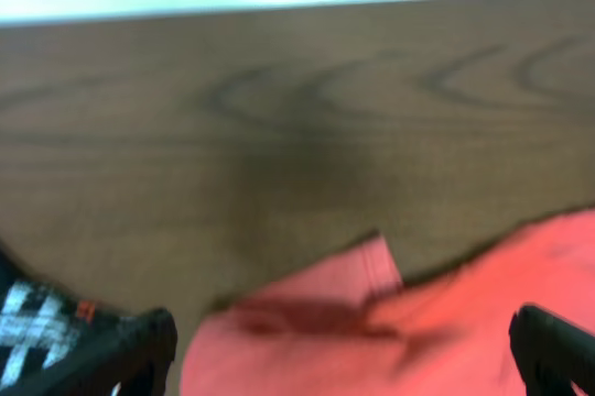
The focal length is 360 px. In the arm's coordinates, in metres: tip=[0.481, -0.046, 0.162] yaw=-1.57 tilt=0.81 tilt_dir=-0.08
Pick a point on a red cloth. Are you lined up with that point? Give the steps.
Red cloth: pixel (333, 334)
Where the gripper would land if it went straight down: (320, 328)
Offset right in the picture: about 0.009 m
Offset up in the picture: about -0.005 m
Picture right, in the arm's axes = (cos(yaw), sin(yaw)) = (cos(-1.57), sin(-1.57)) = (0.001, -1.000)
Picture up, in the arm's axes = (-sin(yaw), cos(yaw)) = (1.000, 0.001)
Move = offset right * picture right + offset up * picture up = 0.009 * (0.001, -1.000) + (-0.005) * (1.000, 0.001) = (-0.005, -0.009) m
New position = tip + move = (0.481, -0.046) + (-0.005, -0.009) = (0.476, -0.055) m
Length of the move = sqrt((-0.005)^2 + (-0.009)^2) = 0.010 m
Lined up (within 0.02 m)? 0.010 < 0.02, so yes
